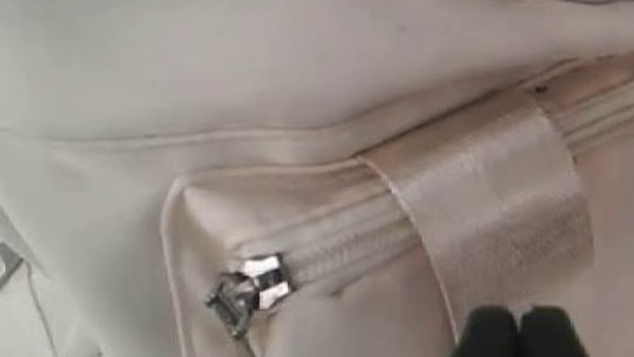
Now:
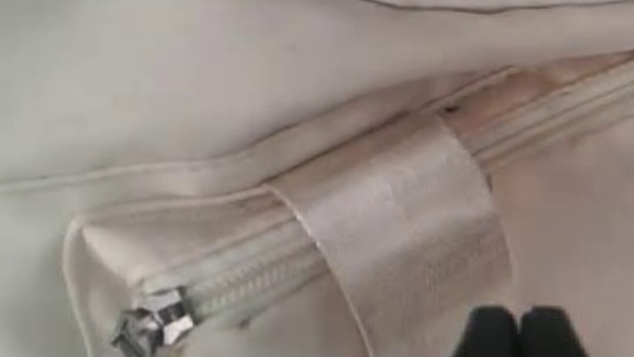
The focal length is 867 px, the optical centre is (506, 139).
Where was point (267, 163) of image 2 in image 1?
[364, 135]
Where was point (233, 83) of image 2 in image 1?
[336, 54]
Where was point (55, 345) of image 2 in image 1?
[148, 302]
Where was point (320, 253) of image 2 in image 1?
[413, 227]
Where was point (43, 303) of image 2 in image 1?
[140, 260]
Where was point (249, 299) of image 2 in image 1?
[344, 269]
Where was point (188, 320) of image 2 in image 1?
[284, 286]
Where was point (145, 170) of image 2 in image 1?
[247, 136]
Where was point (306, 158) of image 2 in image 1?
[400, 131]
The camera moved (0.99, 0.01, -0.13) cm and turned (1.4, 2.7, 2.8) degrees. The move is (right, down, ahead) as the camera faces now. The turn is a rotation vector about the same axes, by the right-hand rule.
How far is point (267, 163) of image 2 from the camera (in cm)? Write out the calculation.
Same point in image 1: (364, 135)
Lens distortion: small
With the camera's turn undone = (364, 135) rotated by (-1.4, -2.7, -2.8) degrees = (322, 164)
Disparity in x = 322 - 267 = 55 px
Pixels from centre = 322 - 506 = -184 px
Depth = (focal length × move right - pixels from centre × move ahead) / disparity = (867 × 0.99 - (-184) × (-0.13)) / 55 = (858.33 - 23.92) / 55 = 834.41 / 55 = 15.2 cm
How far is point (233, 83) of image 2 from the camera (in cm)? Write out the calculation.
Same point in image 1: (336, 54)
Lens distortion: small
With the camera's turn undone = (336, 54) rotated by (-1.4, -2.7, -2.8) degrees = (290, 84)
Disparity in x = 290 - 233 = 57 px
Pixels from centre = 290 - 506 = -216 px
Depth = (focal length × move right - pixels from centre × move ahead) / disparity = (867 × 0.99 - (-216) × (-0.13)) / 57 = (858.33 - 28.08) / 57 = 830.25 / 57 = 14.6 cm
